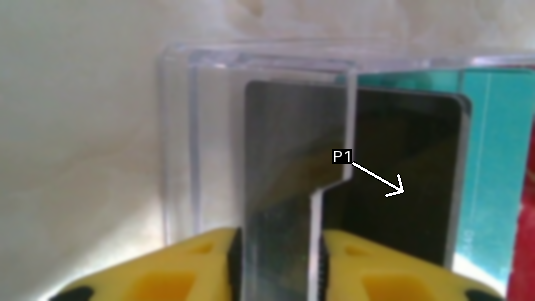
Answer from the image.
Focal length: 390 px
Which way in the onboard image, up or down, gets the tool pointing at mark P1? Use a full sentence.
In the wrist camera image, pointing straight at mark P1 requires the gripper to move up.
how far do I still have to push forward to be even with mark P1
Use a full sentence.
Measured along the approach axis, the fingertips are short of mark P1 by 6 millimetres.
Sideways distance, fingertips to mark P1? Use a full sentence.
The lateral shift required before the jaws line up with mark P1 is 29 millimetres right.
